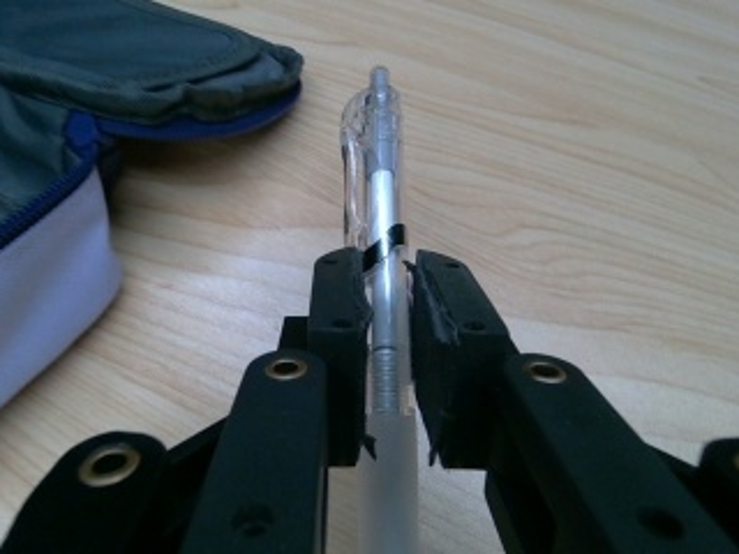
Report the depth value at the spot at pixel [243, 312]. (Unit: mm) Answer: 154 millimetres
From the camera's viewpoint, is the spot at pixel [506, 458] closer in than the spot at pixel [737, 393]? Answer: yes
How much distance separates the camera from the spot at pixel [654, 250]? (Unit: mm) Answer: 184 millimetres
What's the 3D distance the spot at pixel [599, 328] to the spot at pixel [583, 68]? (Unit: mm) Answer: 143 millimetres
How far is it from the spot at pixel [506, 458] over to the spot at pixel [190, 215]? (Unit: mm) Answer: 137 millimetres
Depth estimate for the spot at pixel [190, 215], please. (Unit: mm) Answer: 172 millimetres
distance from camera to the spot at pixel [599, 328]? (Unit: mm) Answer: 164 millimetres
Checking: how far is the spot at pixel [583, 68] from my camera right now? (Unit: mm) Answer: 242 millimetres
